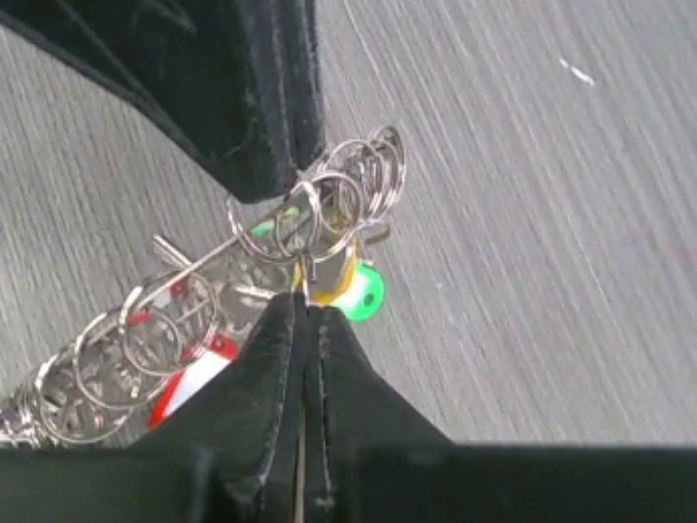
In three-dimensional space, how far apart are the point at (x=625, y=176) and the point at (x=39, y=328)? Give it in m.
about 0.285 m

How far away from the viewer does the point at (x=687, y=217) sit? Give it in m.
about 0.408 m

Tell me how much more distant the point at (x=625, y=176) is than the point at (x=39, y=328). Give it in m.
about 0.115 m

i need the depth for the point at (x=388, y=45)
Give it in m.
about 0.371 m

